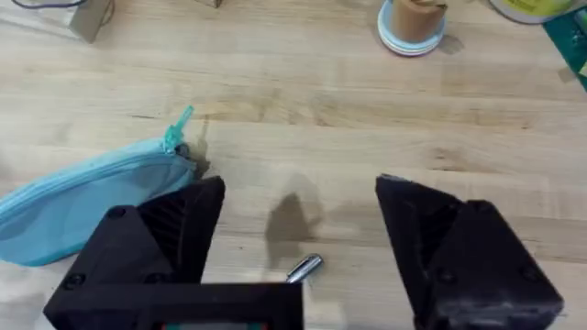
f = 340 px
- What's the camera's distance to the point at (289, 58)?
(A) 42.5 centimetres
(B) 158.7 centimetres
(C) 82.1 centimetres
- A
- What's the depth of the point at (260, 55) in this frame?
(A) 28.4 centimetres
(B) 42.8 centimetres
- B
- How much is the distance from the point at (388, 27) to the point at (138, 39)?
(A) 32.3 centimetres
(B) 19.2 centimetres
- A
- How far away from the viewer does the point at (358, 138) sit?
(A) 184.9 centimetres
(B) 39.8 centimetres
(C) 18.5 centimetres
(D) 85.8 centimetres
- B
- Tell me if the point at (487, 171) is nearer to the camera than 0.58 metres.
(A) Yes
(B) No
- A
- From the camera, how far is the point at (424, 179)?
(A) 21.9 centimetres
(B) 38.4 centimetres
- B
